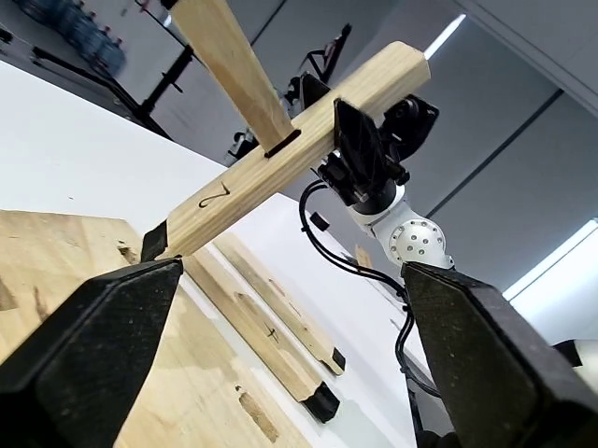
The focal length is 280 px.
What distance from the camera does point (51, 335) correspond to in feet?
0.167

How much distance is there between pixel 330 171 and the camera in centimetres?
29.0

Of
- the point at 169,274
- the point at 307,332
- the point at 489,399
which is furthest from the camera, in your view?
the point at 307,332

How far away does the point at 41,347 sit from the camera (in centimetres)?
4.8

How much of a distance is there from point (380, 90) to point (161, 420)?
27.9cm

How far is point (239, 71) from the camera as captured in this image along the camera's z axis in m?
0.198

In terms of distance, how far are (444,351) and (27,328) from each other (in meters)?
0.174

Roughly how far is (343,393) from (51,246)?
32.3 cm

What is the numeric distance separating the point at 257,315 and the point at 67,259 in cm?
17.6

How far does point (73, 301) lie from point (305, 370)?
268mm

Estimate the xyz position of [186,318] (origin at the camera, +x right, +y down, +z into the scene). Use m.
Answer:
(-0.084, 0.056, 0.212)

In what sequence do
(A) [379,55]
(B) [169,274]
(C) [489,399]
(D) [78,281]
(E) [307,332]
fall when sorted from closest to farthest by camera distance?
(C) [489,399] < (B) [169,274] < (D) [78,281] < (A) [379,55] < (E) [307,332]

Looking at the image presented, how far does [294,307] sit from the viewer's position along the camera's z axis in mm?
403

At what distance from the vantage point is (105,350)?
0.059m

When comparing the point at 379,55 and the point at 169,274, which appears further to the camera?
the point at 379,55

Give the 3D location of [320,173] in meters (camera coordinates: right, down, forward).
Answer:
(0.023, -0.075, 0.297)

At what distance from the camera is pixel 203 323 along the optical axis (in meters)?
0.222

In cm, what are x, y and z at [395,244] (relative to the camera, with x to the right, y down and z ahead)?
(12.1, 0.0, 35.3)

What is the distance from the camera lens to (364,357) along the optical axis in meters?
0.481

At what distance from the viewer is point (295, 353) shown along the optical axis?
12.16 inches

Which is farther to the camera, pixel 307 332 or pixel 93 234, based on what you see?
pixel 307 332

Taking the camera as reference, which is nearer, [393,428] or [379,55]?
[379,55]
